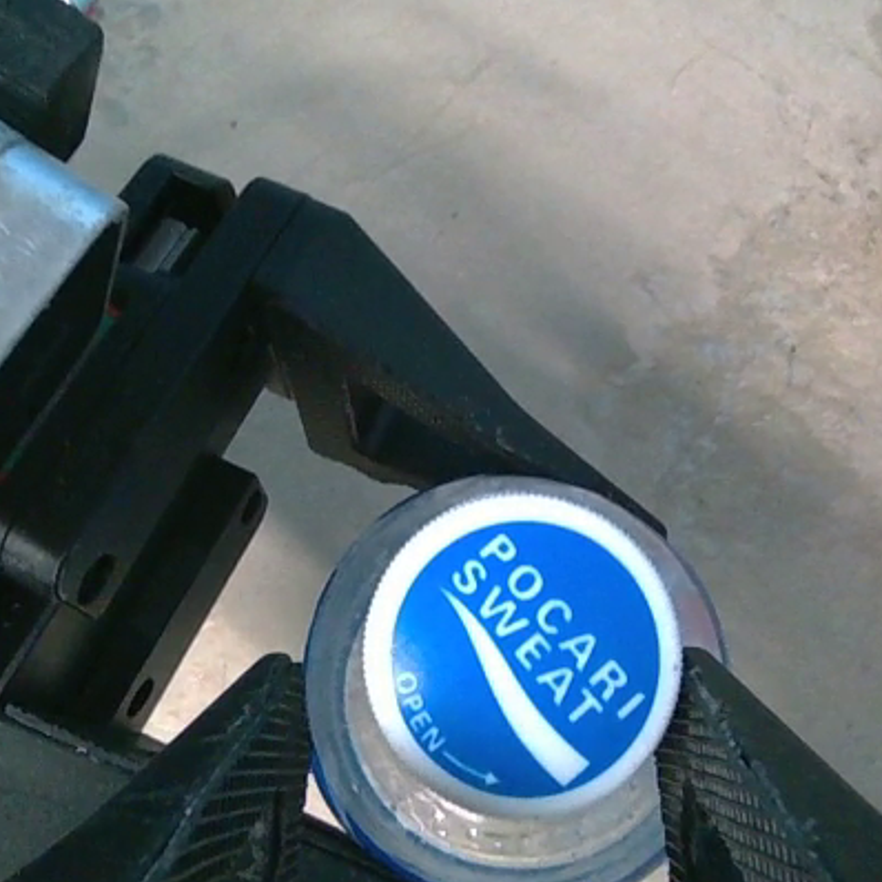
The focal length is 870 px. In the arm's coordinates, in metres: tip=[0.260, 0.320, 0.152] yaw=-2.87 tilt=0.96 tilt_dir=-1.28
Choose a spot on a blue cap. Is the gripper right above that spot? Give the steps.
Blue cap: at (524, 654)
Spot straight below the gripper: (481, 696)
Offset right in the image ≈ 0.005 m
Offset up in the image ≈ 0.001 m
Image right, in the arm's axes = (cos(yaw), sin(yaw)) = (cos(-2.87), sin(-2.87)) = (-0.963, -0.268)
Image up, in the arm's axes = (-sin(yaw), cos(yaw)) = (0.268, -0.963)
Move = offset right × image right + offset up × image up = 0.005 × (-0.963, -0.268) + 0.001 × (0.268, -0.963) = (-0.005, -0.002) m
New position = tip + move = (0.260, 0.320) + (-0.005, -0.002) = (0.255, 0.318) m
Length of the move = √((-0.005)² + (-0.002)²) = 0.005 m
Lined up (within 0.02 m)? 0.005 < 0.02, so yes
